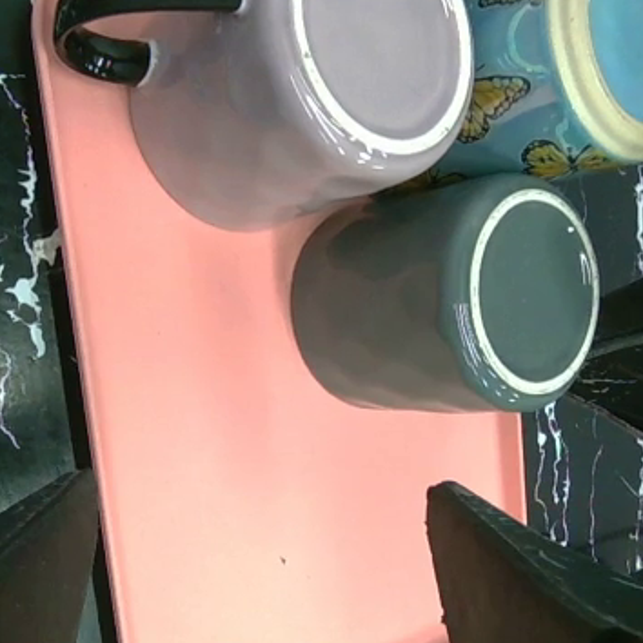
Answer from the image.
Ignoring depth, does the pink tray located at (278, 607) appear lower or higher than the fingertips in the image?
lower

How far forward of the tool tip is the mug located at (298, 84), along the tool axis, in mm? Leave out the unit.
105

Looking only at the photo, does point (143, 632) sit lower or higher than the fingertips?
lower

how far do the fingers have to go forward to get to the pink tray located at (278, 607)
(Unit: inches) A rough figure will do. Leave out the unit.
2

